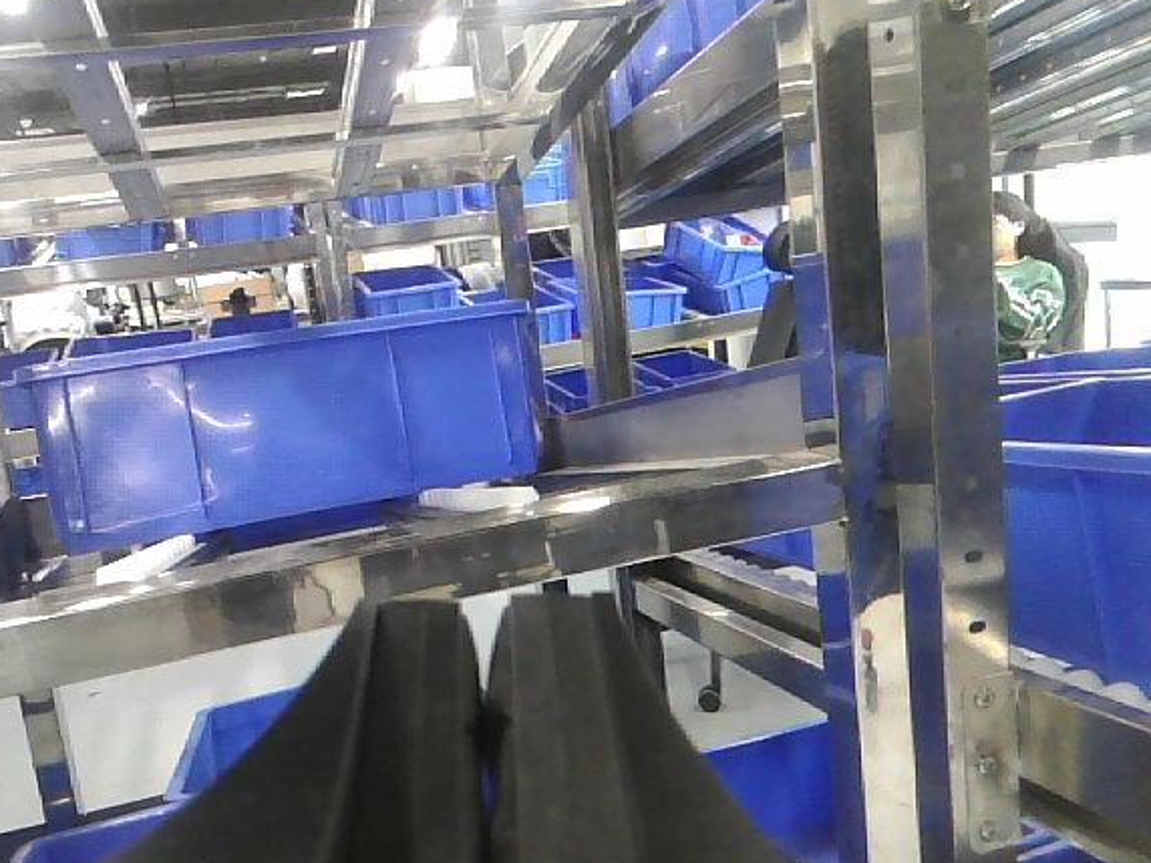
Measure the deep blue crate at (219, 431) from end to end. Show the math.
True span: about 44.1 cm
Opposite edges: (43, 462), (529, 377)
Apparent span = sqrt((529 - 43)^2 + (462 - 377)^2) = 493 px
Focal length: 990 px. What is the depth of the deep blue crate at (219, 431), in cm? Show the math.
Distance = focal length * true span / apparent span = 990 * 44.1 / 493 = 88.6 cm
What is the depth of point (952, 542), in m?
0.64
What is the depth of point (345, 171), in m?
1.06
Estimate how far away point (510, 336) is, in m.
0.95
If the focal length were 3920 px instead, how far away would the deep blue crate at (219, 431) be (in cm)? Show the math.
Distance = focal length * true span / apparent span = 3920 * 44.1 / 493 = 350.7 cm
